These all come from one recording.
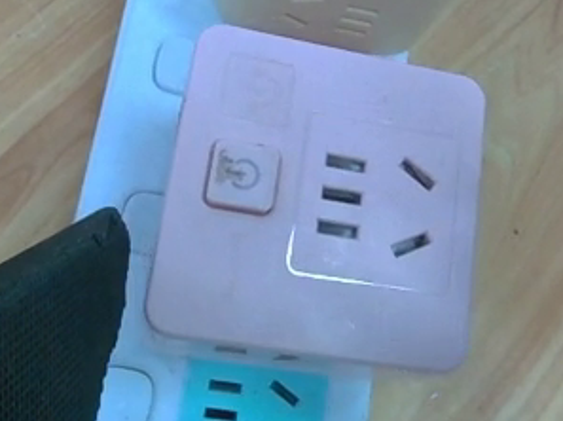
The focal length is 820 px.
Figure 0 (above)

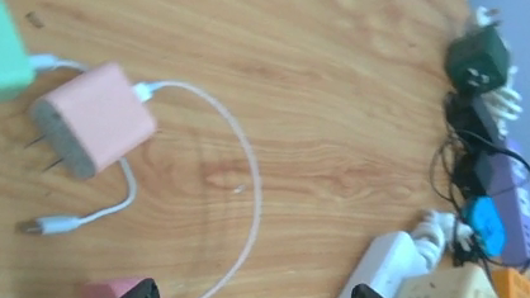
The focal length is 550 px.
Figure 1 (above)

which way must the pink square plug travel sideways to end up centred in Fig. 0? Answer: left
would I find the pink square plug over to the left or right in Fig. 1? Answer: left
